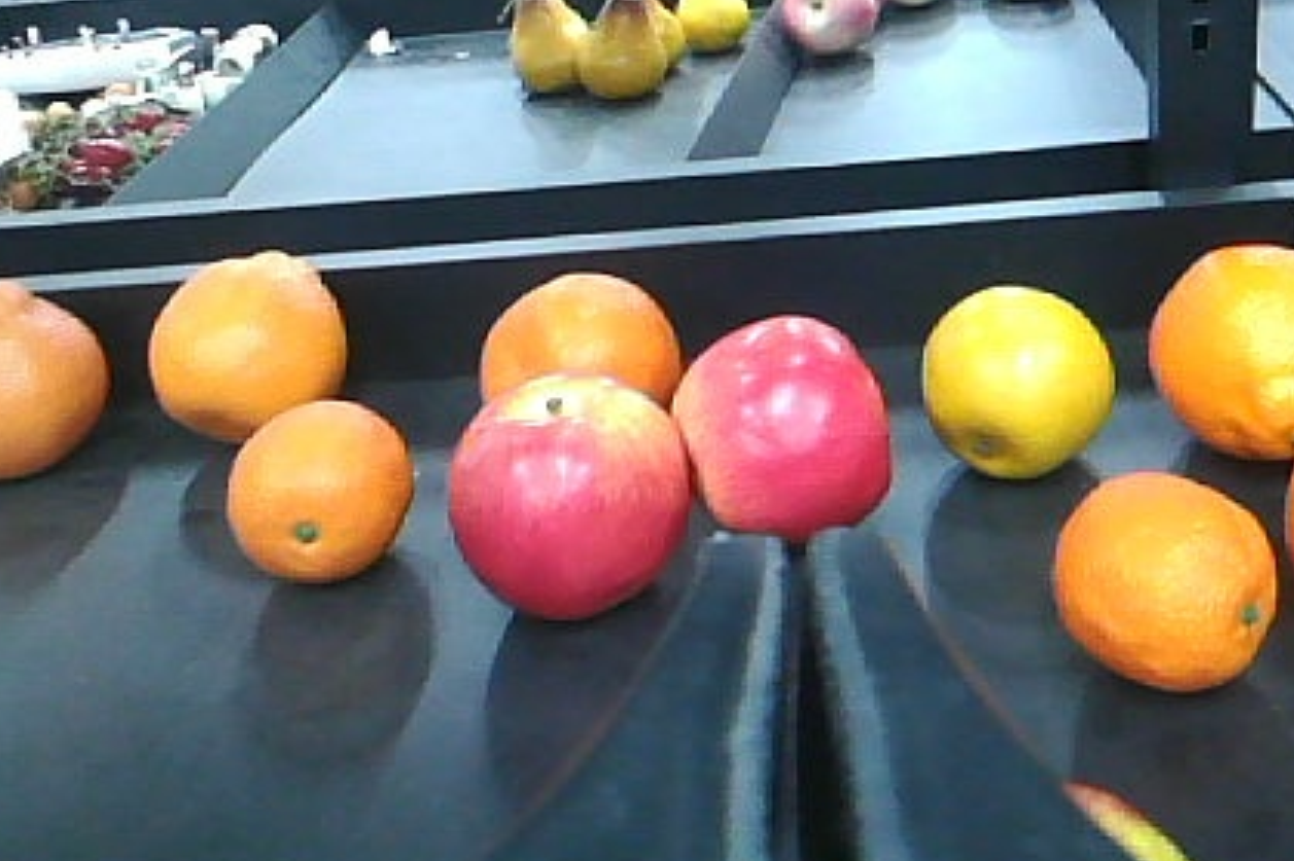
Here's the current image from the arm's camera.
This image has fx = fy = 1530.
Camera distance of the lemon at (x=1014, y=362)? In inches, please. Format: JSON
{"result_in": 26}
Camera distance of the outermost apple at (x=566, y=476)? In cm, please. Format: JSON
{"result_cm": 58}
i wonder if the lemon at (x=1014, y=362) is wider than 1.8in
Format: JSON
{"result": true}
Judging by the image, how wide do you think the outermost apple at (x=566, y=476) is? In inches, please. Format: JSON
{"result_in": 4}
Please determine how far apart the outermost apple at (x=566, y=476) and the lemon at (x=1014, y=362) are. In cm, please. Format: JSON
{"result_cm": 20}
